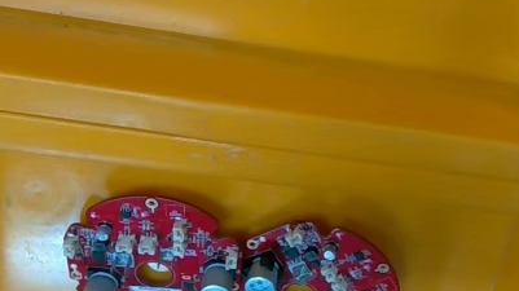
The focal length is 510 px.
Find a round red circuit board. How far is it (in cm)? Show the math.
Location: (145, 246)
Edges: (68, 258), (236, 243)
Span in pixels = sqrt((236 - 68)**2 + (258 - 243)**2) = 169 px
Physical span ~ 8.6 cm
Distance from the camera = focal length * physical span / span in pixels = 510 * 8.6 / 169 = 26.0 cm
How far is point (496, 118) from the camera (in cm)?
20.6
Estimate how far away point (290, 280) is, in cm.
26.1
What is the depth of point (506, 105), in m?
0.221
